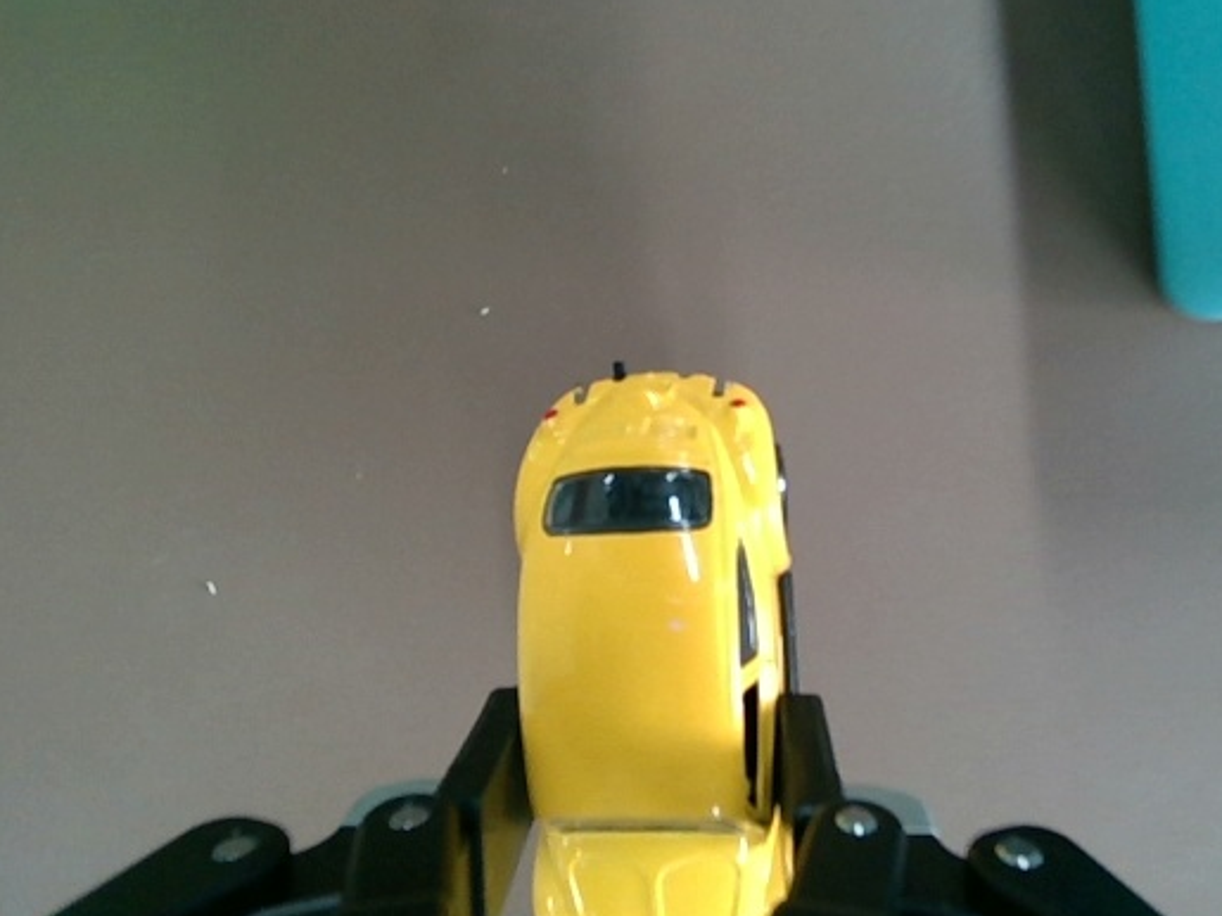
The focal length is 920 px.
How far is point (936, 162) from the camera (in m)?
0.26
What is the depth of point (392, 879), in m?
0.10
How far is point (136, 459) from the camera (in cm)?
28.6
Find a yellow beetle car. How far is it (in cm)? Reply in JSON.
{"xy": [656, 658], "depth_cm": 13.4}
